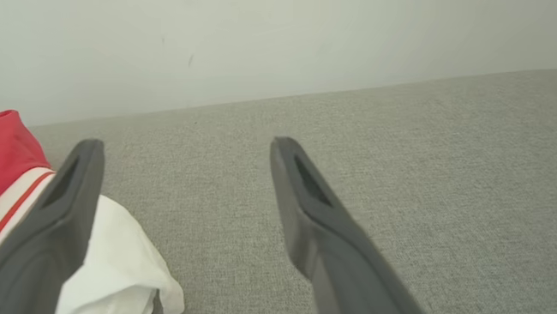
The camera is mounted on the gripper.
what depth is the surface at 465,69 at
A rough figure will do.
606 mm
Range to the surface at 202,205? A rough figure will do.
283 mm
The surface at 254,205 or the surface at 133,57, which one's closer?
The surface at 254,205
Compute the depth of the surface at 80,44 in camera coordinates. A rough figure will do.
528 mm
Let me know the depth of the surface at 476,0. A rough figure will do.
554 mm
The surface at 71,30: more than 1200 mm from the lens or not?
No
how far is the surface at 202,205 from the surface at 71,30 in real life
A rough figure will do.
381 mm
